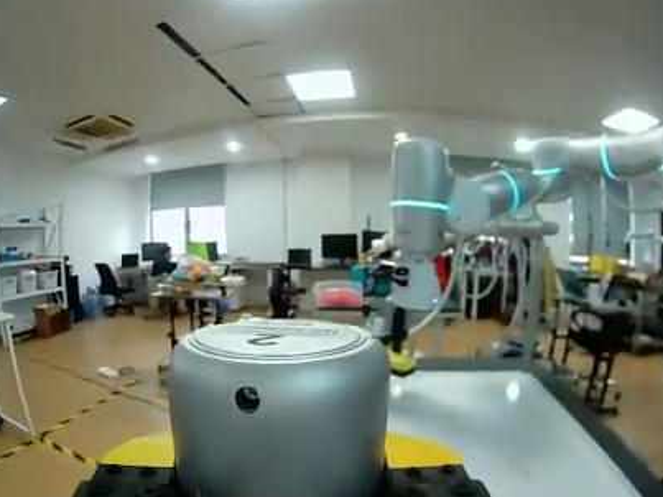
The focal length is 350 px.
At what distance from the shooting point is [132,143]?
4108mm

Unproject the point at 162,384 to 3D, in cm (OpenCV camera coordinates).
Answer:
(-127.2, 102.0, 227.1)

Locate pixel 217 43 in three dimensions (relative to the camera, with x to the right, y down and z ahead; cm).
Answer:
(-81.5, -162.4, 227.4)

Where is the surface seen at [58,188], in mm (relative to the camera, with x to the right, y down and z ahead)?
(-3829, -989, 3811)

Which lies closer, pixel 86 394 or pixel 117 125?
pixel 86 394

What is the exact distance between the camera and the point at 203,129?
4.039 m

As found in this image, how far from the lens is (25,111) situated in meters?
2.345

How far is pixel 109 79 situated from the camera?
7.856 ft

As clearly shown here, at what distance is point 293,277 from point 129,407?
300.6 cm

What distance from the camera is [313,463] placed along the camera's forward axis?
0.060m

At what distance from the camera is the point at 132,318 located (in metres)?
4.319

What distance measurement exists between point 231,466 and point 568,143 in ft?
3.088

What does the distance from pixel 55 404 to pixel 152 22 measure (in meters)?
2.739

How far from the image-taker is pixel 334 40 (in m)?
2.396

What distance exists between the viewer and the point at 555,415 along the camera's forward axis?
0.470 meters

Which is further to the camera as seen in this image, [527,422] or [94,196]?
[94,196]

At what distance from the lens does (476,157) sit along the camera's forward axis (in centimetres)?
502.6

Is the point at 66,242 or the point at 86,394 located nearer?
the point at 86,394

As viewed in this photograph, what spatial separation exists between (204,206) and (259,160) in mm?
1120

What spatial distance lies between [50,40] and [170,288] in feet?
6.945

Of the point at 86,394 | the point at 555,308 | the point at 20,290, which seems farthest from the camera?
the point at 20,290

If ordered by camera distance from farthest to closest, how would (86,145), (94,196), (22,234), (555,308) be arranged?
(94,196)
(86,145)
(22,234)
(555,308)

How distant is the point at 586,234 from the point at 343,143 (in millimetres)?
3681
